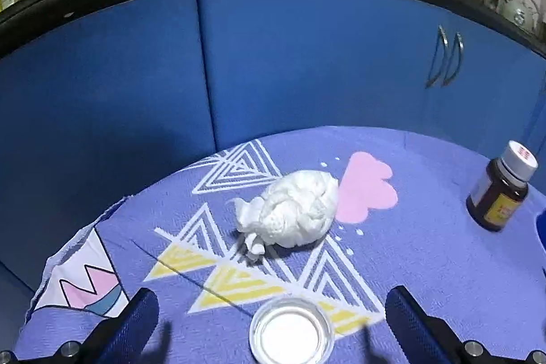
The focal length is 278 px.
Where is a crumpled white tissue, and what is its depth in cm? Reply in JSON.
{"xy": [295, 215], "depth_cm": 15.0}
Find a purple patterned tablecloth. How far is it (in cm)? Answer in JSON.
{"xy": [429, 287], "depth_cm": 14.9}
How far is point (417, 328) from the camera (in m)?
0.08
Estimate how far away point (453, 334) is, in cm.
6.9
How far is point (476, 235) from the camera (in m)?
0.17
